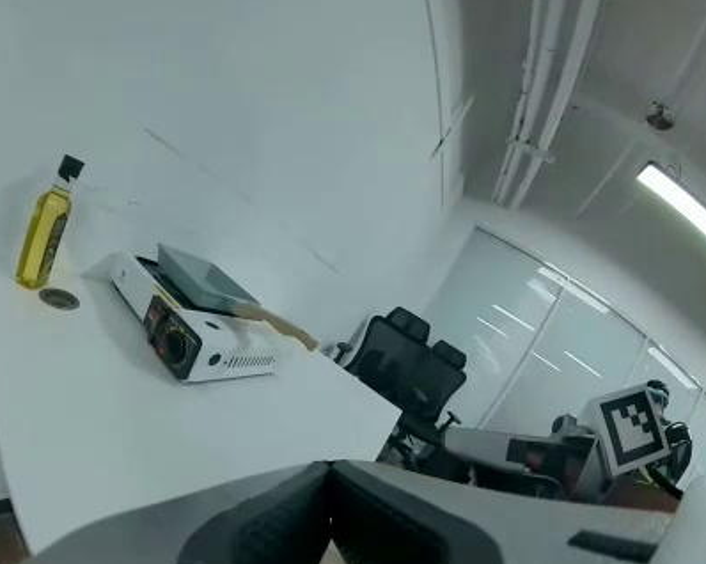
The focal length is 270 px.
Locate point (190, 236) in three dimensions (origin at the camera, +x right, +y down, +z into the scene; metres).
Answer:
(-0.386, -0.121, 0.586)

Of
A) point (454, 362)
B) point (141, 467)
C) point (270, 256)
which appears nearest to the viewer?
point (141, 467)

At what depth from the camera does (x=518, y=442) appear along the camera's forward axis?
0.560 feet

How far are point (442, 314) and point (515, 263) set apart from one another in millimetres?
930

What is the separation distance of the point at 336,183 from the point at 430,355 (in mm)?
1901

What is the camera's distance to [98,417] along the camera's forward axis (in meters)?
0.18

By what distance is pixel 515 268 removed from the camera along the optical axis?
8.550ft

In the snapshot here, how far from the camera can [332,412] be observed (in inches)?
20.59

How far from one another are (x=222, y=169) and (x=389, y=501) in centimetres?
69.6

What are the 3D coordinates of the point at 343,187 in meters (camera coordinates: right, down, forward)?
(-0.034, -0.369, 1.038)

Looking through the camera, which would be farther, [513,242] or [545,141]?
[513,242]

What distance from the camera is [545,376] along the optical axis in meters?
2.25

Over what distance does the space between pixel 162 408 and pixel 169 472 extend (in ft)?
0.31

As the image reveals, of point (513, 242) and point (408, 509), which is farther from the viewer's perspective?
point (513, 242)

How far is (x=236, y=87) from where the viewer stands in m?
0.51

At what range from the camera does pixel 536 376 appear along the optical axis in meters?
2.28

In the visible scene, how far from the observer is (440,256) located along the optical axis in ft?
9.25

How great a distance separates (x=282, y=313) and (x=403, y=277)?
5.054 ft

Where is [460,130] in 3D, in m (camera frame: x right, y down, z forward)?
(0.799, -1.141, 1.884)

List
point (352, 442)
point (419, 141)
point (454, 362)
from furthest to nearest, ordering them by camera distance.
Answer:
point (454, 362) > point (419, 141) > point (352, 442)

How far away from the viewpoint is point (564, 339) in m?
2.29

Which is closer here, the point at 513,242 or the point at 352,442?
the point at 352,442

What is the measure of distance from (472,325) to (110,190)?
2818 mm
